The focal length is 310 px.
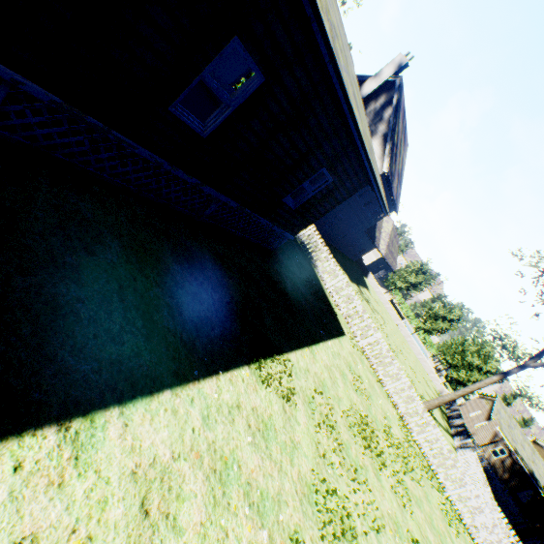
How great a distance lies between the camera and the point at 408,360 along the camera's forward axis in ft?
101

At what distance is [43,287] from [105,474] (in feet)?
7.75

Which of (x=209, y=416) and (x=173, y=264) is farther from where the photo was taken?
(x=173, y=264)

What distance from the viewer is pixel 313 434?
737 centimetres

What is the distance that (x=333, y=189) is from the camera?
10948mm

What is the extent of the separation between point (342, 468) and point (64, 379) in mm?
6867

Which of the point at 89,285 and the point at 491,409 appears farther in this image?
the point at 491,409

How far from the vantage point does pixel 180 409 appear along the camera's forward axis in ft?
14.8

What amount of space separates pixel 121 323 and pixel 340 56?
19.3 ft

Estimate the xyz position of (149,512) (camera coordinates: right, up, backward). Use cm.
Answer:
(-138, -271, -334)

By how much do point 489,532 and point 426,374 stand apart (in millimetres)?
26817

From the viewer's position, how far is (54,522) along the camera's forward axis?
8.63 feet

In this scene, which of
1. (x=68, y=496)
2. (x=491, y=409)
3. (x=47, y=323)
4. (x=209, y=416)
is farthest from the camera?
(x=491, y=409)

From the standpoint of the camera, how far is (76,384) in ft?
11.4

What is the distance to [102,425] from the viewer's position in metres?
3.44

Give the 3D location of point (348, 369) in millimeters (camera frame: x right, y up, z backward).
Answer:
(3131, -4018, -12782)

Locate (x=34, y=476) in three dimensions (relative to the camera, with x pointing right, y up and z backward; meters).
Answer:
(-2.19, -1.88, -2.69)

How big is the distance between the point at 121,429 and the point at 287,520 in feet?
11.1

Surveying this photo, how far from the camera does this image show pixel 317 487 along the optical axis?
20.7ft

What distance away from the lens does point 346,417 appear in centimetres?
961

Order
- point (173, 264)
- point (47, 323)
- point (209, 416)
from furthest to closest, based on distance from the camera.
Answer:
point (173, 264), point (209, 416), point (47, 323)

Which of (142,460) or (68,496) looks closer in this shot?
(68,496)

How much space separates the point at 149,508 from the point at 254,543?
1.85 m
